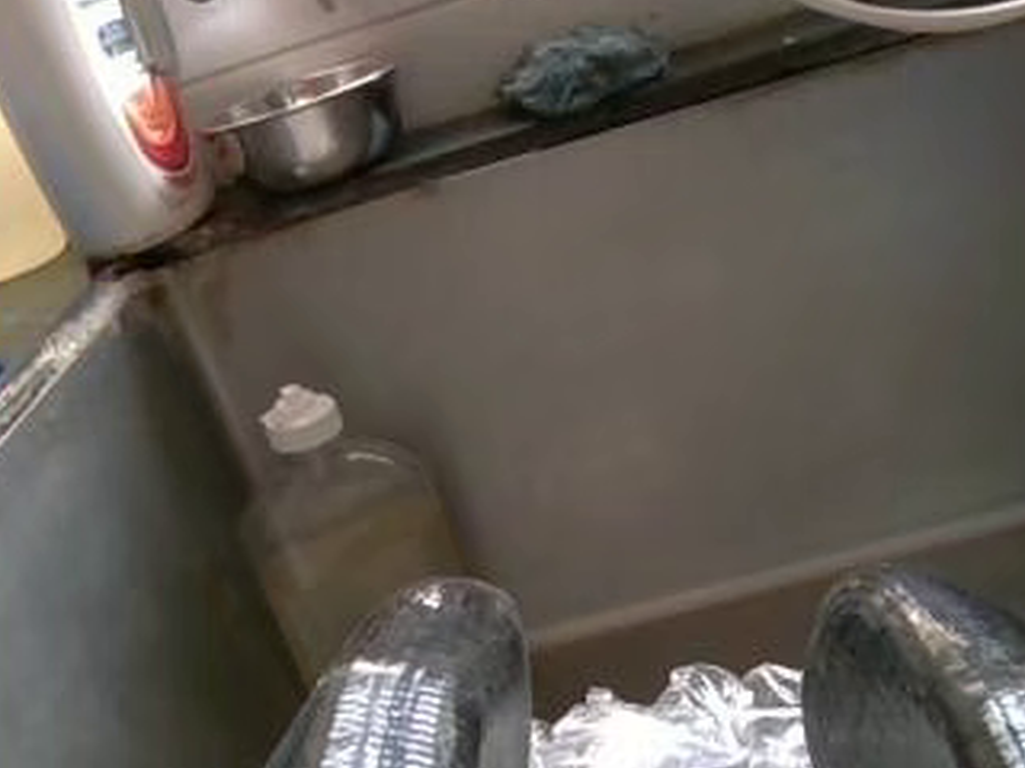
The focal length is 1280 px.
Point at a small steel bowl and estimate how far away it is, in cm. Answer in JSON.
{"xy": [312, 129], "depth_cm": 49.7}
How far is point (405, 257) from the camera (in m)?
0.519
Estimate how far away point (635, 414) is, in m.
0.552
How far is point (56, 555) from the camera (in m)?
0.386
